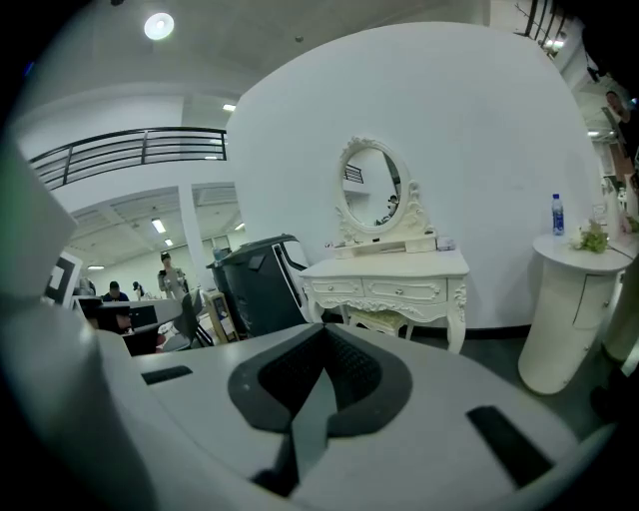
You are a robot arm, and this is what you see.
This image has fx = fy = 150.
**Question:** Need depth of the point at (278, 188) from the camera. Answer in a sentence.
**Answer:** Relative to the camera, the point at (278, 188) sits at a depth of 1.561 metres.

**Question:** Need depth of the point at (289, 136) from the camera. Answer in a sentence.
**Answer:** Relative to the camera, the point at (289, 136) sits at a depth of 1.287 metres.

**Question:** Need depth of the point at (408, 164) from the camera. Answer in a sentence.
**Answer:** Relative to the camera, the point at (408, 164) sits at a depth of 0.780 metres.

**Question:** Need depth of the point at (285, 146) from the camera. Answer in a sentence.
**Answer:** Relative to the camera, the point at (285, 146) sits at a depth of 1.355 metres.

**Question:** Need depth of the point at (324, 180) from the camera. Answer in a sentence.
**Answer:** Relative to the camera, the point at (324, 180) sits at a depth of 1.170 metres.

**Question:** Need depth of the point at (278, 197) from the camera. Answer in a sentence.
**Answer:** Relative to the camera, the point at (278, 197) sits at a depth of 1.601 metres.

